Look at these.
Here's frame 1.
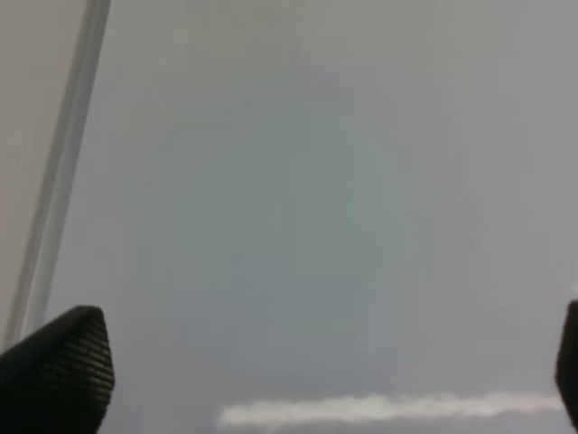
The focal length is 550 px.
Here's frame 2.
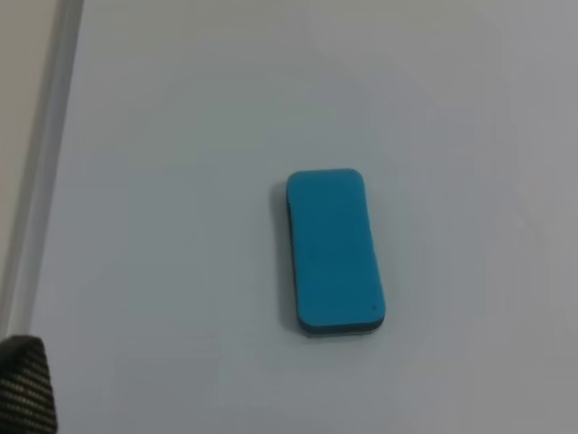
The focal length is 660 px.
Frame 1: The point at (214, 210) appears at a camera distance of 411mm.
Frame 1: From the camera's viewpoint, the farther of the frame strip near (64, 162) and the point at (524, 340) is the frame strip near (64, 162).
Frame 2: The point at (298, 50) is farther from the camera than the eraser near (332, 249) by 80mm.
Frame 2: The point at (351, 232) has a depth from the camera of 392mm.
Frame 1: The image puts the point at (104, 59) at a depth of 468mm.
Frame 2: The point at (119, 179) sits 434mm from the camera.
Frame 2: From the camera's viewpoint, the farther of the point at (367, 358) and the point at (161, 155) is the point at (161, 155).
